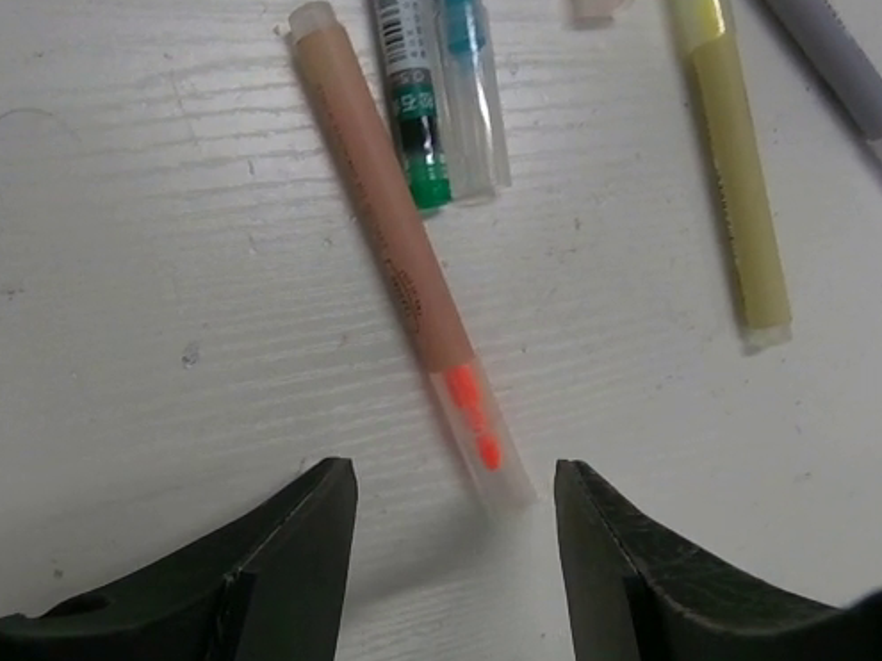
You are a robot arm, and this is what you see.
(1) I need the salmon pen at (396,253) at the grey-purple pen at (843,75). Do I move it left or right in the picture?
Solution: right
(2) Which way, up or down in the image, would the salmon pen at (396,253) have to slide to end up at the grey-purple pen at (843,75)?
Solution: up
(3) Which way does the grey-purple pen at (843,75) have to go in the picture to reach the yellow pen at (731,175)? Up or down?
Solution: down
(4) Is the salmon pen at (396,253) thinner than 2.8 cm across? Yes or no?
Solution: Yes.
